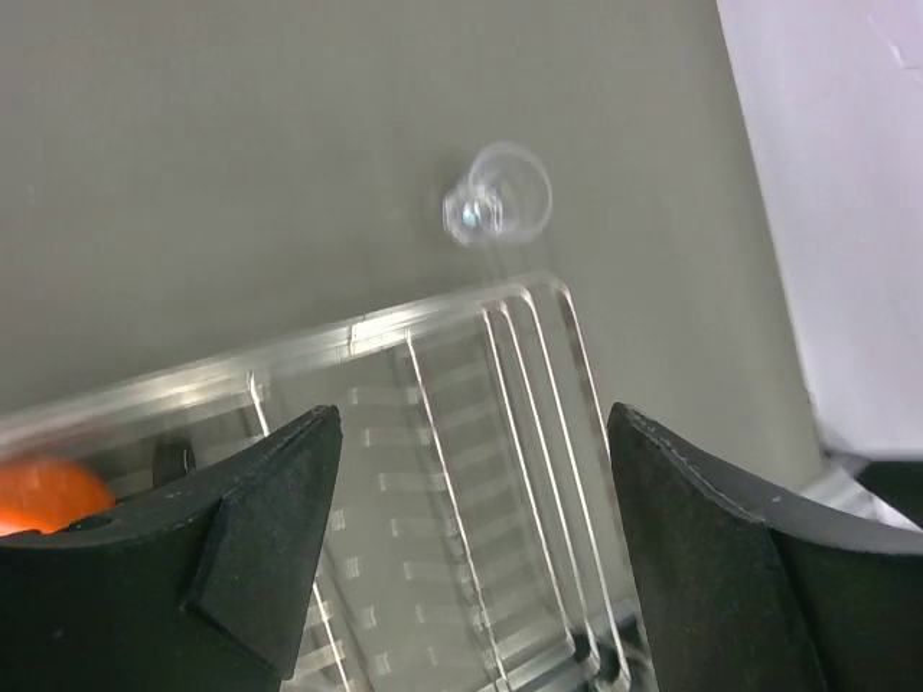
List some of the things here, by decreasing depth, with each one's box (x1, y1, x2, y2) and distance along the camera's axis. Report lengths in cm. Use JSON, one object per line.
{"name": "metal dish rack", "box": [0, 275, 653, 692], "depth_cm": 43.8}
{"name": "orange object", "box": [0, 456, 115, 536], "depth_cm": 27.8}

